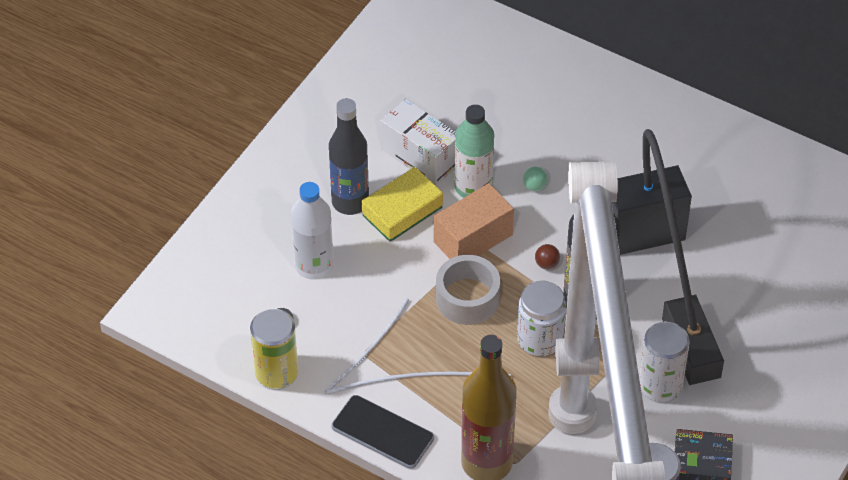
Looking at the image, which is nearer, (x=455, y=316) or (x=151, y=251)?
(x=455, y=316)

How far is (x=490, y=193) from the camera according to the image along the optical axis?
3.61 m

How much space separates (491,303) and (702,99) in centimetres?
56.6

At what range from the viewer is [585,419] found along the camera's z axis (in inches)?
133.99

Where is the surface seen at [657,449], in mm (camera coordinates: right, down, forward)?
(330, 296, 3283)

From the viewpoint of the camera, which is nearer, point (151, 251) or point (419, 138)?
point (419, 138)

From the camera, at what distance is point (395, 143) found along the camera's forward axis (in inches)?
146.18

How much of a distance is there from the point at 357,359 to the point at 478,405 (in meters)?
0.33

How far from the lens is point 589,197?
117.27 inches

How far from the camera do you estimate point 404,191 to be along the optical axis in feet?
12.00

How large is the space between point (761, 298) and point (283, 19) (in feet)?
5.38

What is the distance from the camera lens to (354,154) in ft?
11.70

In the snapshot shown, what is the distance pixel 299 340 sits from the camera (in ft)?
11.59

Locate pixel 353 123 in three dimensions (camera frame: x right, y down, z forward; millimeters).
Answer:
(-107, -177, 3529)

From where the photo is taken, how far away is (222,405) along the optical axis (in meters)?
4.30

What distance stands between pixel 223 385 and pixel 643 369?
0.63 metres

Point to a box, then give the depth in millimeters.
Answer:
(474,223), 3577 millimeters
